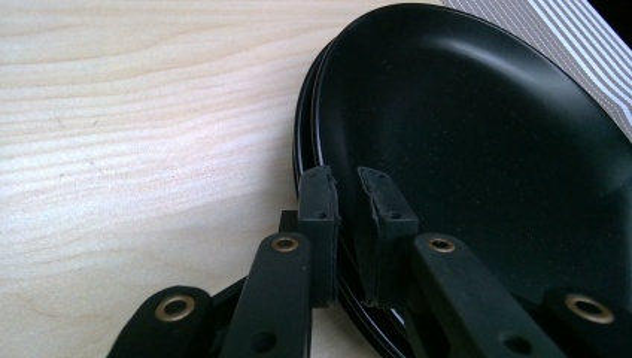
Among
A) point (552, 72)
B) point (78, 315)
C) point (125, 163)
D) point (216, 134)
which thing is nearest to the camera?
point (78, 315)

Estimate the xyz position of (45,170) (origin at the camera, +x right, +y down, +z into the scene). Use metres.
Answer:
(-0.110, -0.003, 0.130)

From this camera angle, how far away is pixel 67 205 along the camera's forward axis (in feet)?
0.420

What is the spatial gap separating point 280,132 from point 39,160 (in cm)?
10.6

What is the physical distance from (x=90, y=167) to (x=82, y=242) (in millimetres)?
32

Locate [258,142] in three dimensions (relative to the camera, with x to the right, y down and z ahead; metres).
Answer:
(-0.030, -0.019, 0.169)

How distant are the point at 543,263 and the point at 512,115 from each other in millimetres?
93

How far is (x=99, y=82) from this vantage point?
15.4 cm

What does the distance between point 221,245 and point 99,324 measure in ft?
0.166

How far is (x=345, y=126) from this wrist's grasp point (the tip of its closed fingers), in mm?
48

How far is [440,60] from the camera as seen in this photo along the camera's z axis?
20.0cm

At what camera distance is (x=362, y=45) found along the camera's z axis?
0.562 feet

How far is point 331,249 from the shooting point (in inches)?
3.12

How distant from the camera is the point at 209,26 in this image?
19.2 cm

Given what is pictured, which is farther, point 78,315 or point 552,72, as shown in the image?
point 552,72

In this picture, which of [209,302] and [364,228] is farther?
[364,228]

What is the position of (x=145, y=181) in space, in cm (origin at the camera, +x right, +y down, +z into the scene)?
(-7.5, 0.1, 14.2)

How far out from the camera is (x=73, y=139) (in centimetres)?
13.9

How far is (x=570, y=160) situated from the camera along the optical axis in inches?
7.80

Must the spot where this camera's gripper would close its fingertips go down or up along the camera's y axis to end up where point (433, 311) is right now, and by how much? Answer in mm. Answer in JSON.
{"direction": "down", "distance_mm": 18}

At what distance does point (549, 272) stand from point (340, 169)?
128mm

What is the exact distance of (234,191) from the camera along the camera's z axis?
15.4 centimetres

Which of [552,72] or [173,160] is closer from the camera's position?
[173,160]

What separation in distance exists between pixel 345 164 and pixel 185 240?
0.075m

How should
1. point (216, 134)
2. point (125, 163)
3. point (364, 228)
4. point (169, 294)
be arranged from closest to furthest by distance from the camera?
point (169, 294) → point (364, 228) → point (125, 163) → point (216, 134)

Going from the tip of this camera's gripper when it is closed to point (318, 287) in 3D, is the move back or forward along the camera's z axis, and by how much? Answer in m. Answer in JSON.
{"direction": "back", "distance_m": 0.034}

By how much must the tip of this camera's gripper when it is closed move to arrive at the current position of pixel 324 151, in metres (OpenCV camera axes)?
(-0.007, -0.018, 0.010)
